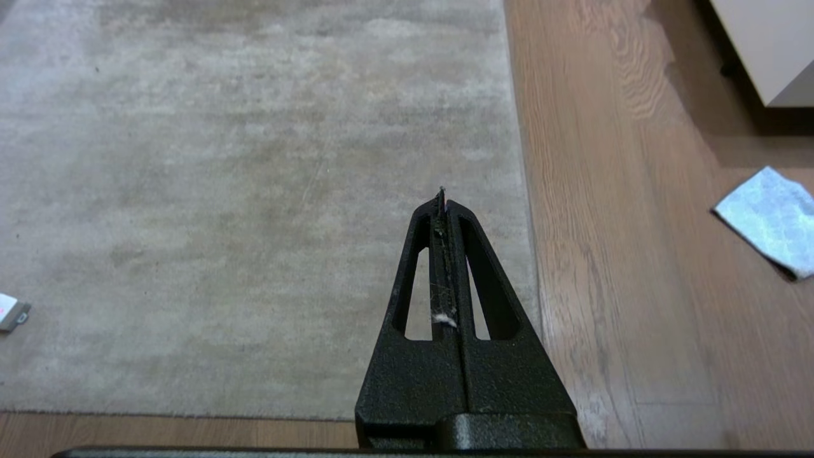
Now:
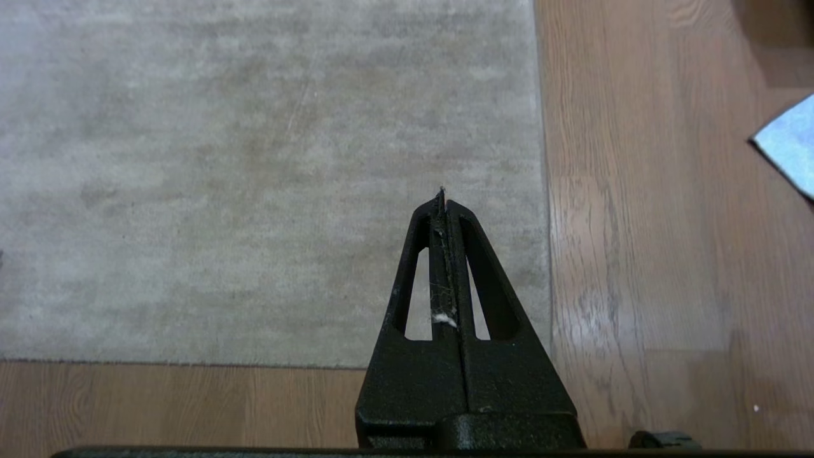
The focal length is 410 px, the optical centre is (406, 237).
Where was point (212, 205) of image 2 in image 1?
[230, 265]
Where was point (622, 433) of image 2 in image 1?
out of view
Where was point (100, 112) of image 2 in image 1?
[138, 184]
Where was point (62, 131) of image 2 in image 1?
[103, 200]
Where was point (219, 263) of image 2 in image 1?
[232, 317]
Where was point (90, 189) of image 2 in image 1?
[120, 249]
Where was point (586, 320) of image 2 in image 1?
[578, 374]
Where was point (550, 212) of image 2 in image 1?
[538, 273]
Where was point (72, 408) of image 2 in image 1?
out of view
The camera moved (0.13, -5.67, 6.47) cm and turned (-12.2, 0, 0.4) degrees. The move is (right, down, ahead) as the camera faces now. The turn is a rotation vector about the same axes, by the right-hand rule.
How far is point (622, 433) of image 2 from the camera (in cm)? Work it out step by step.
Match in image 1: out of view, so can't triangulate
Estimated depth ≈ 62.8 cm
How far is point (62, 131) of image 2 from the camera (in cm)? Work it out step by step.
Match in image 1: (103, 200)
Lens distortion: small
Without the rotation = (103, 200) rotated by (12.2, 0, -0.4) degrees = (89, 111)
Disparity in x = 89 − 62 = 27 px
Pixels from centre = 89 − 406 = -317 px
Depth = (focal length × move right − pixels from centre × move ahead) / disparity = (410 × 0.13 − (-317) × 6.47) / 27 = (53.3 − (-2050.99)) / 27 = 2104.29 / 27 = 77.9 cm
